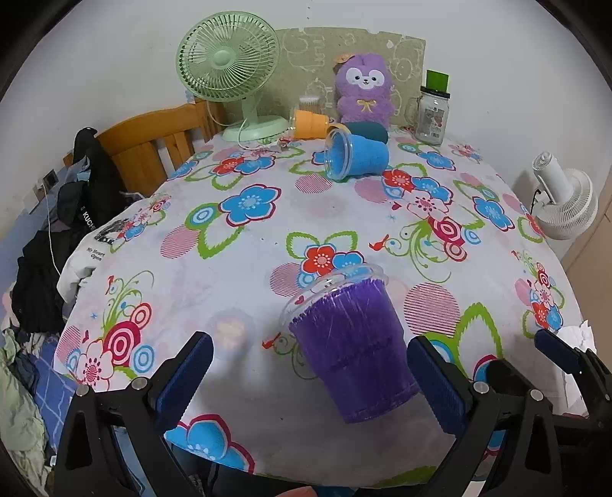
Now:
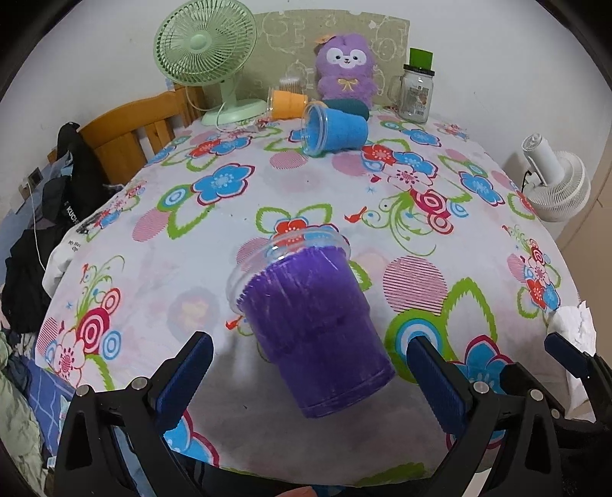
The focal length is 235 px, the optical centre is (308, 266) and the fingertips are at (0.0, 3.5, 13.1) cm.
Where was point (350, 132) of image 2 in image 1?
[372, 158]
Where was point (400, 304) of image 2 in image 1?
[418, 327]
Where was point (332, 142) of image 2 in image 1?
[355, 168]
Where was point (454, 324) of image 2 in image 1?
[465, 345]
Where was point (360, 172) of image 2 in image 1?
[382, 199]
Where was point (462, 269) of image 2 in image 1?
[474, 294]
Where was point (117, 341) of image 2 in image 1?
[150, 355]
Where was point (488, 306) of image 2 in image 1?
[496, 328]
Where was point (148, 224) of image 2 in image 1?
[176, 241]
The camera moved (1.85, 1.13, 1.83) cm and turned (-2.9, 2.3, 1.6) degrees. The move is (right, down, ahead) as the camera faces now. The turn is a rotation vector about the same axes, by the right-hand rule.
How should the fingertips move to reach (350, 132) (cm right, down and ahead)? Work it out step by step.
In image 1: (372, 158)
Lens distortion: too large to triangulate
Estimated depth ≈ 27.9 cm
Right of the camera ≈ 5.7 cm
Down from the camera ≈ -18.3 cm
From the fingertips = (right, down, depth) - fingertips = (5.7, -18.3, 27.9) - (0.0, 3.5, 13.1) = (5.7, -21.8, 14.8) cm
Between the fingers? no
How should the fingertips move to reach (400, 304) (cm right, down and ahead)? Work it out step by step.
In image 1: (418, 327)
Lens distortion: too large to triangulate
Estimated depth ≈ 16.7 cm
Right of the camera ≈ 7.0 cm
Down from the camera ≈ 2.9 cm
From the fingertips = (right, down, depth) - fingertips = (7.0, 2.9, 16.7) - (0.0, 3.5, 13.1) = (7.0, -0.6, 3.6) cm
Between the fingers? no
